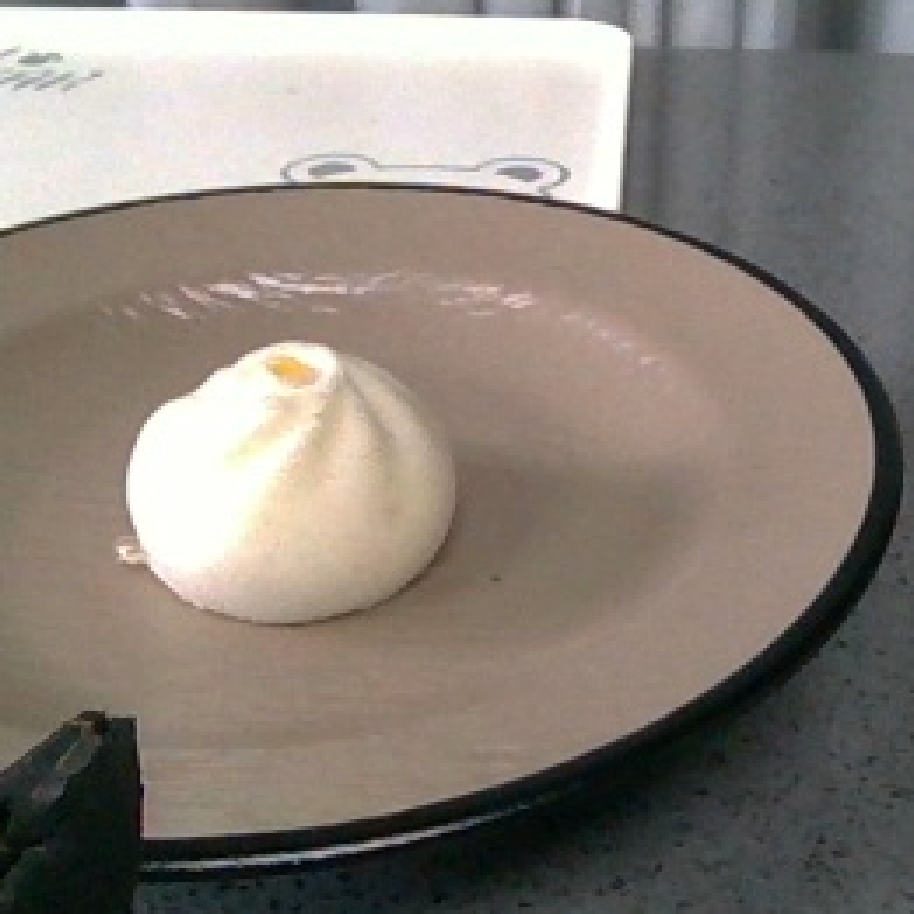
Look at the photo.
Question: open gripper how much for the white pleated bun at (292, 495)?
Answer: 5.4 cm.

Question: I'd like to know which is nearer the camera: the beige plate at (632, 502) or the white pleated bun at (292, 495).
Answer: The white pleated bun.

